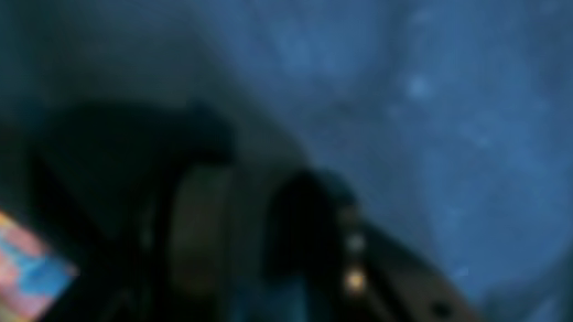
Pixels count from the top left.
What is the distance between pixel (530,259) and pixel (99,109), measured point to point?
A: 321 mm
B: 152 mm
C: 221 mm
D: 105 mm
D: 105 mm
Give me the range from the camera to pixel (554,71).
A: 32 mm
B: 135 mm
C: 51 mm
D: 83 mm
B: 135 mm
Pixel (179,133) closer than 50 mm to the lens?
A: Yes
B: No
B: No
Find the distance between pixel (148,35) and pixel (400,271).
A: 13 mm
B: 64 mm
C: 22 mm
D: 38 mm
B: 64 mm
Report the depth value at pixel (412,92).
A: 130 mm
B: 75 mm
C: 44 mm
A: 130 mm
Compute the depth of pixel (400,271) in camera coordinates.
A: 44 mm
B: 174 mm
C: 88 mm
C: 88 mm
